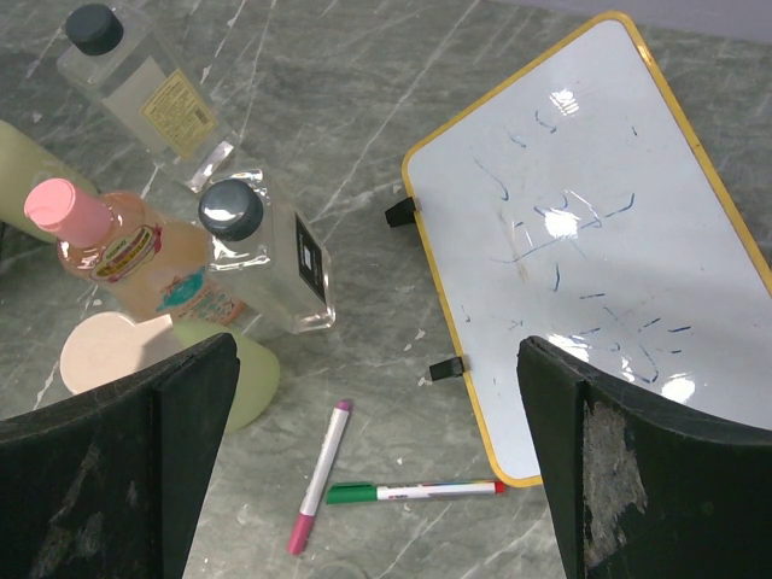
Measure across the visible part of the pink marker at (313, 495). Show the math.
Real size ≈ 12.5 cm
Edge pixels: (293, 554), (346, 400)
Apparent size = sqrt((346 - 293)^2 + (554 - 400)^2) = 163 px
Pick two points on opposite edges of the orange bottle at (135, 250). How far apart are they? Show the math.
Real size ≈ 6.2 cm
Edge pixels: (113, 294), (155, 211)
Apparent size = sqrt((155 - 113)^2 + (294 - 211)^2) = 93 px
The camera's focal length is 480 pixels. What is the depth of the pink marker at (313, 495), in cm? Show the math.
Depth = focal length * real size / apparent size = 480 * 12.5 / 163 = 36.8 cm
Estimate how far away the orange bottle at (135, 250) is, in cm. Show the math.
Depth = focal length * real size / apparent size = 480 * 6.2 / 93 = 32.0 cm
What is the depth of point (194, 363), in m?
0.115
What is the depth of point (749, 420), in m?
0.267
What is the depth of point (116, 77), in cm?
35.1
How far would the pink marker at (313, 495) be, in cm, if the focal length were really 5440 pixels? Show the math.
Depth = focal length * real size / apparent size = 5440 * 12.5 / 163 = 417.2 cm
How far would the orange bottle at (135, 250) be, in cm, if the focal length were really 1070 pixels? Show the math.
Depth = focal length * real size / apparent size = 1070 * 6.2 / 93 = 71.3 cm
